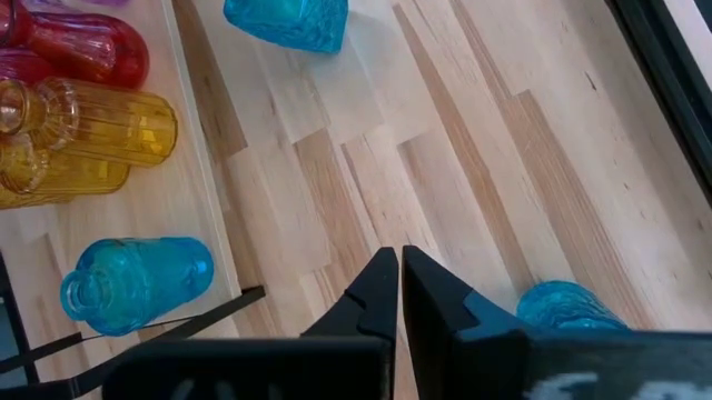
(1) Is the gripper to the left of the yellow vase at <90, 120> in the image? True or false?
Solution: False
